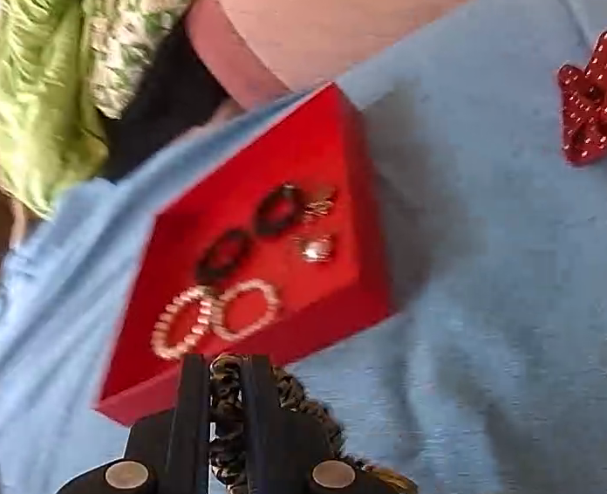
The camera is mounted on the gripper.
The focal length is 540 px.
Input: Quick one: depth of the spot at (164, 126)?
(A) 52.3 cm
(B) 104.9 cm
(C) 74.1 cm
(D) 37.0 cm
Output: (C)
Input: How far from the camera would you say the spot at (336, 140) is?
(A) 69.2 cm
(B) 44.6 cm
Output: (B)
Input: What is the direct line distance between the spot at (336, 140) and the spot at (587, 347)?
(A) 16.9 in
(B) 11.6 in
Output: (B)
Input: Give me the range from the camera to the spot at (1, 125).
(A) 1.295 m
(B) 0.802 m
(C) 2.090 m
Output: (B)
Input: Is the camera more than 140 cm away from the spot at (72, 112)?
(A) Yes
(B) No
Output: (B)
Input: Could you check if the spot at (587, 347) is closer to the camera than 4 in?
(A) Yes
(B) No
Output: (B)
